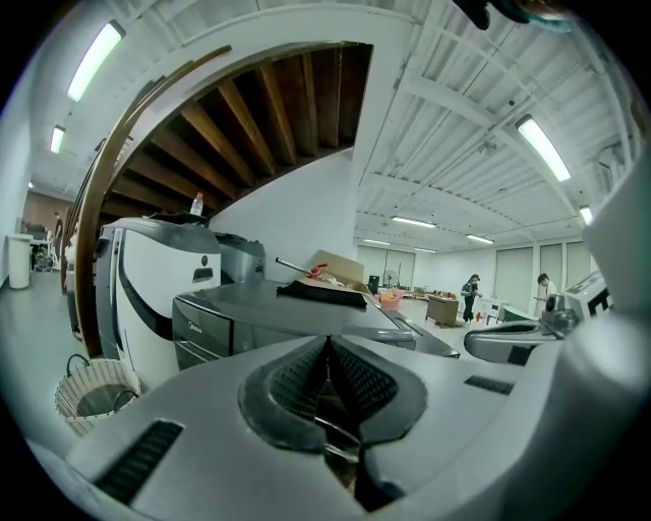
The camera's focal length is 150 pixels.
Input: Is it more than 26 ft from the camera to point (386,296)? (yes/no)
Output: no
Input: From this vantage point, how far off is point (267,160)? Round it.
Output: The range from the camera to point (267,160) is 4 ft.
Input: Does point (372,197) or point (429,146) sit farther from the camera?
Output: Of point (372,197) and point (429,146), the one with the larger depth is point (372,197).
